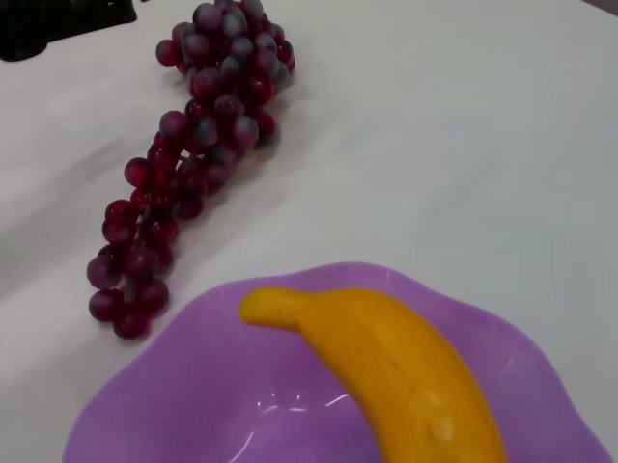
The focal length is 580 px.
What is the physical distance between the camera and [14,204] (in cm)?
37.7

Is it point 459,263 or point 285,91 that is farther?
point 285,91

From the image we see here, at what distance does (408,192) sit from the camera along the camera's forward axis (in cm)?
36.5

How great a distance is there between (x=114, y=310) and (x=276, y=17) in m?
0.28

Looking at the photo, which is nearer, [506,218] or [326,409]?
[326,409]

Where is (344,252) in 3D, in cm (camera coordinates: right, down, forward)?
(1.7, 1.1, 34.2)

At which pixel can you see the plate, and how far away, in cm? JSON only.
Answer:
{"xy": [184, 406], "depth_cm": 26.2}

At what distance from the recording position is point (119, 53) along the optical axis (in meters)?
0.47

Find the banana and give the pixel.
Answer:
(396, 370)

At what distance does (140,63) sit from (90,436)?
30.6 cm

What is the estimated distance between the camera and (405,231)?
1.142ft

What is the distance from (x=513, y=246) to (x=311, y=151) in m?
0.14

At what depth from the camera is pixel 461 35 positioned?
452 mm

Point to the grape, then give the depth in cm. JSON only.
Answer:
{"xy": [194, 145], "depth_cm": 35.0}

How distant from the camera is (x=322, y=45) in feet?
1.50

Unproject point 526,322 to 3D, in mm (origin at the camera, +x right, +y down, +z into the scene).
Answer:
(111, 47, 309)

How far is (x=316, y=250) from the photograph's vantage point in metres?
0.34

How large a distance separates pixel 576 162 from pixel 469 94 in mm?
88

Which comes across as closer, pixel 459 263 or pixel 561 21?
pixel 459 263

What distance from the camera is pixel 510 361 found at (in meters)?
0.26
